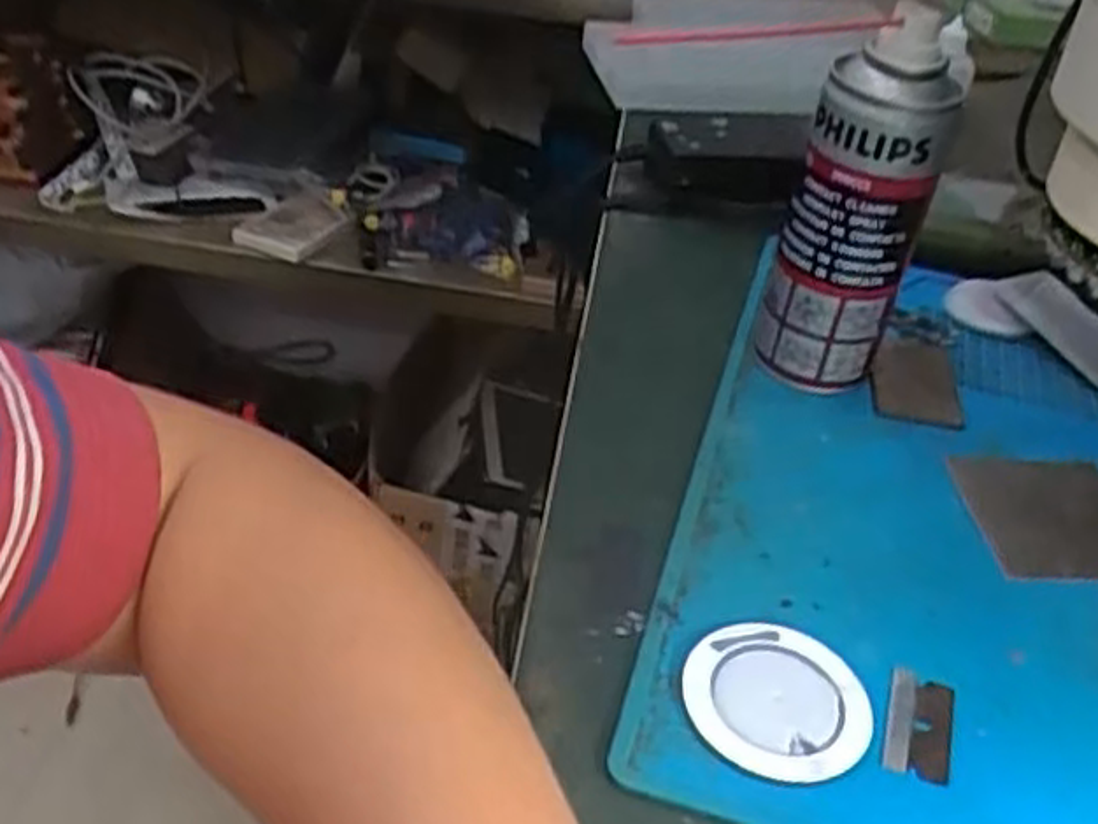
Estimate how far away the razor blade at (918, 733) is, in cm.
34.5
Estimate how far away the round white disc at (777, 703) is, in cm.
34.3
